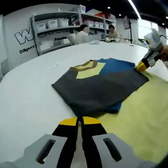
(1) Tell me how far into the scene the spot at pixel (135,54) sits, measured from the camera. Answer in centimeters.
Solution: 48.0 centimeters
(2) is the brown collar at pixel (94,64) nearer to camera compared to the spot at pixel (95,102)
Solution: no
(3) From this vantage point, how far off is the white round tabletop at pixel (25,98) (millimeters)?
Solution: 181 millimeters
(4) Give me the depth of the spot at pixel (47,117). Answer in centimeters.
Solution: 13.3 centimeters
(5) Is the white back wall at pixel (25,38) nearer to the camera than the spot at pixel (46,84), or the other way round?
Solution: the spot at pixel (46,84)
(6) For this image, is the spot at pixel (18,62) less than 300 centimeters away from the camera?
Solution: yes
